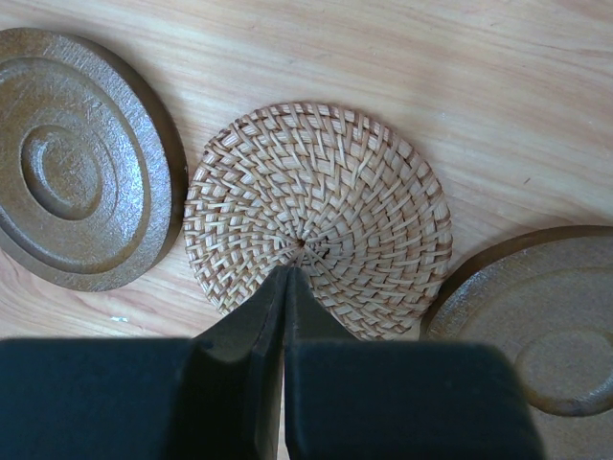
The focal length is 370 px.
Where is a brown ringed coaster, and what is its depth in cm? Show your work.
Location: (94, 170)
Opposite edges: (93, 43), (93, 289)
Size in pixels = 289 - 43 = 246 px
Actual size ≈ 10.4 cm
Distance = focal length * actual size / size in pixels = 370 * 10.4 / 246 = 15.6 cm
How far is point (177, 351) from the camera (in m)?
0.033
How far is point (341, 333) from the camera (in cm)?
8.4
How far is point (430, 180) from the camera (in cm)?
12.9
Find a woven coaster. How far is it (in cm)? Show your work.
Location: (309, 186)
Opposite edges: (189, 192), (451, 241)
Size in pixels = sqrt((451 - 189)^2 + (241 - 192)^2) = 267 px
Actual size ≈ 10.2 cm
Distance = focal length * actual size / size in pixels = 370 * 10.2 / 267 = 14.1 cm
